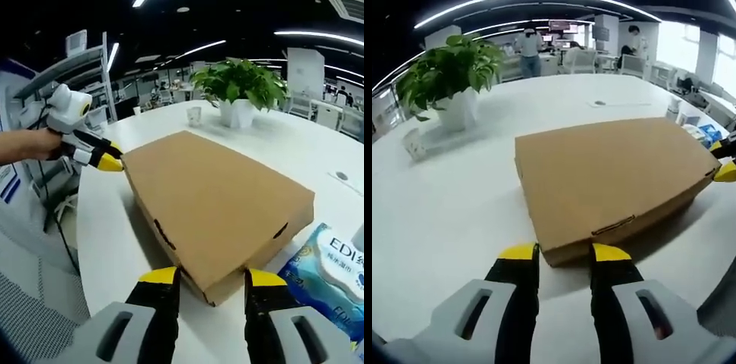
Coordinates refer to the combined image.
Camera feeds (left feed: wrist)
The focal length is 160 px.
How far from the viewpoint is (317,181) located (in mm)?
273

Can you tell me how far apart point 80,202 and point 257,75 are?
0.69 m

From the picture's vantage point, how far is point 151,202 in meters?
0.17

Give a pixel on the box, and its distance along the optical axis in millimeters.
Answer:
(212, 205), 143 millimeters

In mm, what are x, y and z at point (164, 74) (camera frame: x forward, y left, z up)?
(5552, 944, 4375)

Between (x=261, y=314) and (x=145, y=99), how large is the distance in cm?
613.9

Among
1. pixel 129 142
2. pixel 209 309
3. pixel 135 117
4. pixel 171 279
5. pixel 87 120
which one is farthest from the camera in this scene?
pixel 87 120

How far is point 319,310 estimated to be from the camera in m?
0.07

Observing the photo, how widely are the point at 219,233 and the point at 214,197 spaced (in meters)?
0.04

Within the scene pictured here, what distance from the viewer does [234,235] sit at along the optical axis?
0.366 ft

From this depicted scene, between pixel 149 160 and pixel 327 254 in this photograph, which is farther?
pixel 149 160

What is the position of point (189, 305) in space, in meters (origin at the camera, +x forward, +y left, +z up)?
(0.146, -0.001, -0.142)

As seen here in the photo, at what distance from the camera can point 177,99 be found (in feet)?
17.13

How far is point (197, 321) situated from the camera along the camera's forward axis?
0.13 m

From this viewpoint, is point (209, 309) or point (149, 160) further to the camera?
point (149, 160)

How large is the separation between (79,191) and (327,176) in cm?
69.4

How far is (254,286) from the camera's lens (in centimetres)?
7.0

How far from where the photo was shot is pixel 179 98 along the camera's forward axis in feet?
17.23
